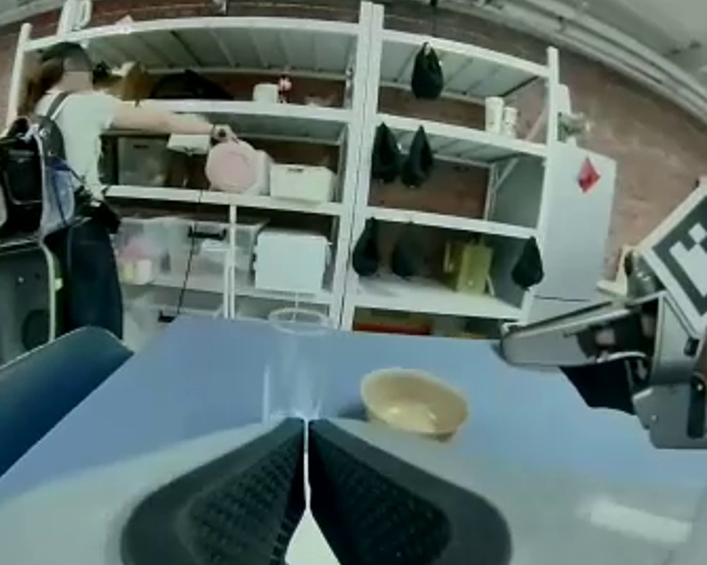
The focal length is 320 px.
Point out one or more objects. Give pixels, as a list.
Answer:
- glass [300, 359]

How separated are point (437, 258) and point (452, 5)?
1.760m

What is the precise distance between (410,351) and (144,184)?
1.481 meters

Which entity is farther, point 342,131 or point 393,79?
point 393,79

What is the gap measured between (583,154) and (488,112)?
0.614 m

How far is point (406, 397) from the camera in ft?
1.215

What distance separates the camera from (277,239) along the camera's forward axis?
1301 millimetres

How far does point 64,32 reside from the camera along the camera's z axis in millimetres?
969

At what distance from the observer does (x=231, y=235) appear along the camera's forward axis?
46.73 inches

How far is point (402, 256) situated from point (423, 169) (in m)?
0.401

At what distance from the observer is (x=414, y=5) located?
178.6 cm

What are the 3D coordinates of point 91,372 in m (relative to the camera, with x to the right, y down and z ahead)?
(-0.347, 0.128, 0.336)

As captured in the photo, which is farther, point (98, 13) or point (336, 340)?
point (98, 13)

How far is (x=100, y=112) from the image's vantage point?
80.1 cm

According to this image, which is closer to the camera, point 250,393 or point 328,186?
point 250,393

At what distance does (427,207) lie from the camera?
2.133m

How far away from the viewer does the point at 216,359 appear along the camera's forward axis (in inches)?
16.60

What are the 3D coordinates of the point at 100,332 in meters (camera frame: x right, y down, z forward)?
(-0.368, 0.079, 0.378)
